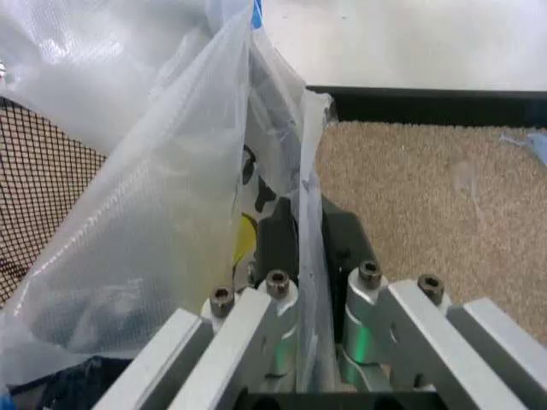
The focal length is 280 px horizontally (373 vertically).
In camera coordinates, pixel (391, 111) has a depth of 44.3 centimeters.
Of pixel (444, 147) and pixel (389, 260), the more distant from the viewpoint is pixel (444, 147).
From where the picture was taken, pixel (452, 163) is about 41.9 centimeters away.
